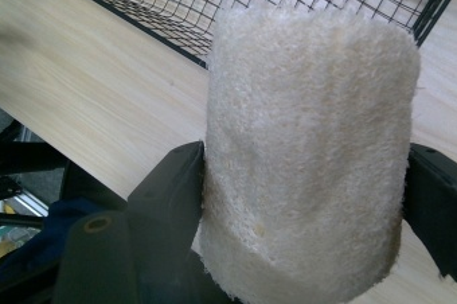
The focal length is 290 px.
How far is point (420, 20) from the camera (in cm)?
22.3
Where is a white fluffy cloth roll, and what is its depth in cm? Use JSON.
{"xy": [315, 71], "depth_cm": 6.2}
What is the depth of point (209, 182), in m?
0.084
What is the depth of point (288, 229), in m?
0.072
